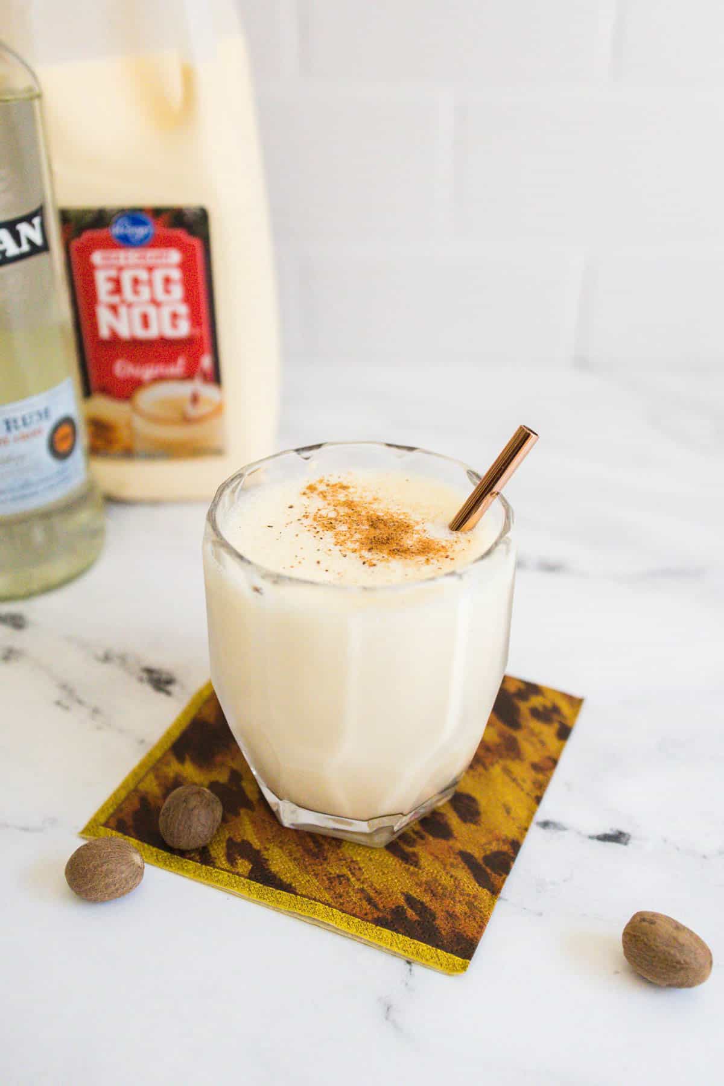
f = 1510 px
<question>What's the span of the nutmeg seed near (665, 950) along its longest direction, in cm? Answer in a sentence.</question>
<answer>The estimate for the length of the nutmeg seed near (665, 950) is 2.5 cm.</answer>
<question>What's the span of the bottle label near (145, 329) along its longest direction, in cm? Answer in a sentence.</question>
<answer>The estimate for the length of the bottle label near (145, 329) is 9.9 cm.</answer>
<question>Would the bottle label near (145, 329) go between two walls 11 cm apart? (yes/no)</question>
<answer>yes</answer>
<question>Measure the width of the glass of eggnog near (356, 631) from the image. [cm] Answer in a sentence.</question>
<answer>The glass of eggnog near (356, 631) is approximately 8.4 cm in width.</answer>
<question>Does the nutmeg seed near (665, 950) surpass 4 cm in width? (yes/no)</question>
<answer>no</answer>
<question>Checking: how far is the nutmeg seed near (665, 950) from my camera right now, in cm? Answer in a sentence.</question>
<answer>Looking through the camera, the nutmeg seed near (665, 950) is about 40.1 cm away.</answer>
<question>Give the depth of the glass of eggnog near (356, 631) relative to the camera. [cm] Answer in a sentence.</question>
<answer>The scene depth at the glass of eggnog near (356, 631) is 40.1 cm.</answer>
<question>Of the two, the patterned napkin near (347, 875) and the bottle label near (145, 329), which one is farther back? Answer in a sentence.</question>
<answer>Out of the patterned napkin near (347, 875) and the bottle label near (145, 329), the one further from the camera is the bottle label.</answer>
